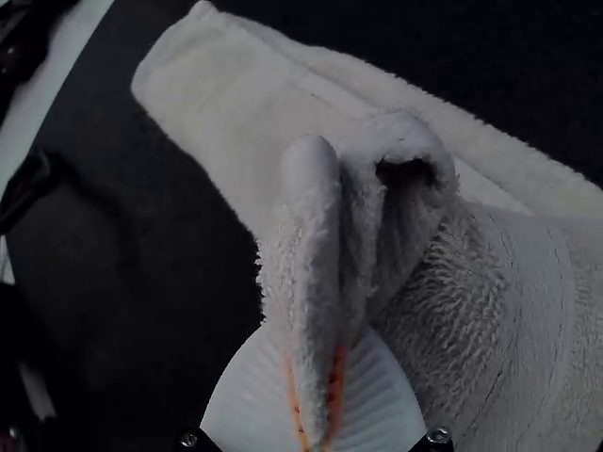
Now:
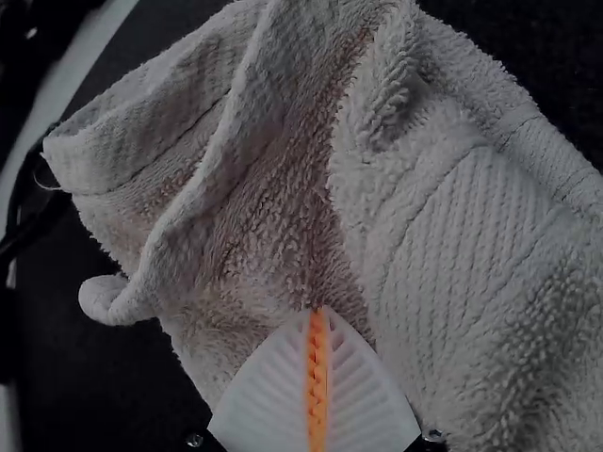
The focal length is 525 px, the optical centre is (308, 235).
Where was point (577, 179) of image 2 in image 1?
[314, 52]
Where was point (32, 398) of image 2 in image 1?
[48, 333]
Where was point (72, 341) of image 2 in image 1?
[82, 261]
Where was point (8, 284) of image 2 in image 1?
[5, 285]
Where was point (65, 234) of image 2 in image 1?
[60, 211]
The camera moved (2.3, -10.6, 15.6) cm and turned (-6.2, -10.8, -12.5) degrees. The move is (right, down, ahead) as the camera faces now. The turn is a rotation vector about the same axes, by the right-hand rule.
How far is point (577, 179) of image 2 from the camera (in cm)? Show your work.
Same point in image 1: (314, 52)
Lens distortion: too large to triangulate
Depth ≈ 8.9 cm
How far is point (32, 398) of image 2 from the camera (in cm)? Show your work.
Same point in image 1: (48, 333)
Lens distortion: too large to triangulate
Depth ≈ 27.2 cm
